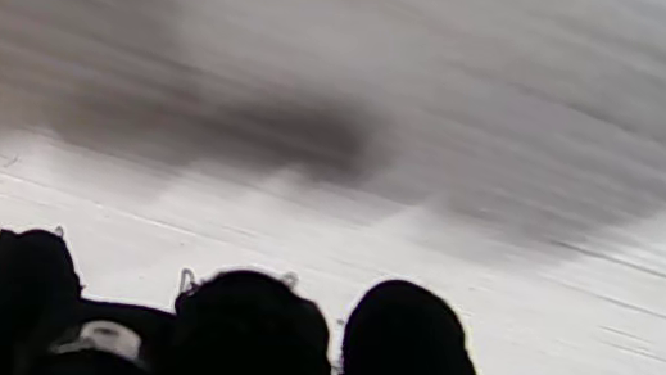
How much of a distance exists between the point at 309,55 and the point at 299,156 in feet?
0.094

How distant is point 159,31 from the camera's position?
0.285 ft

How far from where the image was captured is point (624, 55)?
81 millimetres

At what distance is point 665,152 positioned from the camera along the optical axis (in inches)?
3.87

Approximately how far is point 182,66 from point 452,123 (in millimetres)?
36

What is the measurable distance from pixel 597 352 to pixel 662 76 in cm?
12.9

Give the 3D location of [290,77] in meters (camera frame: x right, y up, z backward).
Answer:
(-0.006, 0.014, -0.093)

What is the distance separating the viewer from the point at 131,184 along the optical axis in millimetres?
139

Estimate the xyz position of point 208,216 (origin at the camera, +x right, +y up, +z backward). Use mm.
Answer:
(-27, -6, -151)

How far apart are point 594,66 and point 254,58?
3.7cm

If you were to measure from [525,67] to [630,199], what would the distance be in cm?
3.7

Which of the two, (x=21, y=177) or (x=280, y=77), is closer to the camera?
(x=280, y=77)

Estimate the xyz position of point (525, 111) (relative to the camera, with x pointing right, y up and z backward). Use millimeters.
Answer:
(22, 9, -93)

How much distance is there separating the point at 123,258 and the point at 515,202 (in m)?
0.119

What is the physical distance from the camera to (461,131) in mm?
100

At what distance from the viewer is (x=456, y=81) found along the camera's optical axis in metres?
0.089

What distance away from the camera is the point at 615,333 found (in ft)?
0.586

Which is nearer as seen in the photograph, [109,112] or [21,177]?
[109,112]

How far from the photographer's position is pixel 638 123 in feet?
0.304

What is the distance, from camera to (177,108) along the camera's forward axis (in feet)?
0.348
